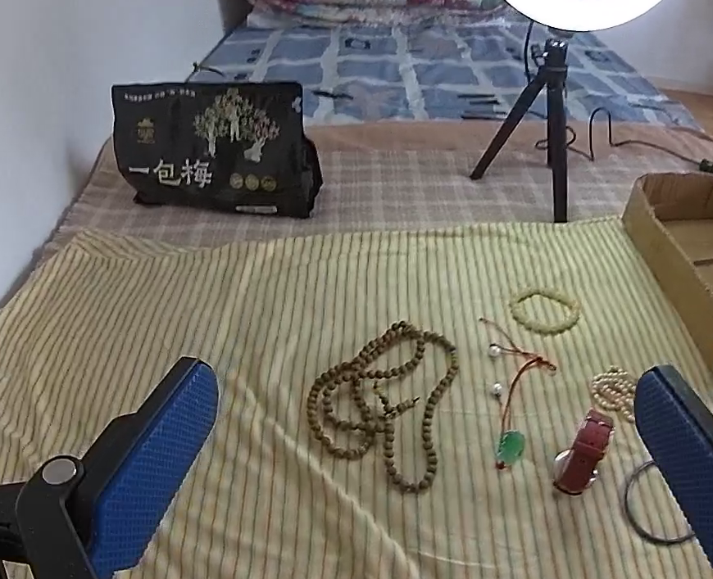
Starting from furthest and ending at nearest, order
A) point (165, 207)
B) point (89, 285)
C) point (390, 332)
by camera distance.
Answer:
point (165, 207)
point (89, 285)
point (390, 332)

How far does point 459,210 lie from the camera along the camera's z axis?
21.41 inches

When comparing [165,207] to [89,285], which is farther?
[165,207]

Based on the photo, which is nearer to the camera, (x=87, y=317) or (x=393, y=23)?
(x=87, y=317)

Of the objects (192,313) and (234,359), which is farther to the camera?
(192,313)

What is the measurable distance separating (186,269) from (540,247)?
13.91 inches

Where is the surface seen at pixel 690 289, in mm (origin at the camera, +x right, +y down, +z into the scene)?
(290, 8, 373)

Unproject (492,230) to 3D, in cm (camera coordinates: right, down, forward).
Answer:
(13.9, -6.0, 50.4)

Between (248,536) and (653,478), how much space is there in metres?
0.281

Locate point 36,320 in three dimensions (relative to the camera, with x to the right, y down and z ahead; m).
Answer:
(-0.311, 0.040, 0.419)

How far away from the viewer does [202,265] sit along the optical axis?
479mm

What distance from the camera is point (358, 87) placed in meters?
0.819

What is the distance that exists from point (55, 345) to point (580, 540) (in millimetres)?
446

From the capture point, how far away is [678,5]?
56.10 inches

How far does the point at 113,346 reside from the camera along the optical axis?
1.334 feet

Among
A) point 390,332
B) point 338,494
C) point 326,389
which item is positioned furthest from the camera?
point 390,332

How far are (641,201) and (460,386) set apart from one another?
10.64 inches

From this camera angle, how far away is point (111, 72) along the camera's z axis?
0.637 meters

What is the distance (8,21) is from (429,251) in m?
0.514

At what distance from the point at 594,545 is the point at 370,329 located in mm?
247

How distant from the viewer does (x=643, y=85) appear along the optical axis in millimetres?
892

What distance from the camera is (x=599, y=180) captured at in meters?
0.581

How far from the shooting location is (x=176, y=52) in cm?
87.3
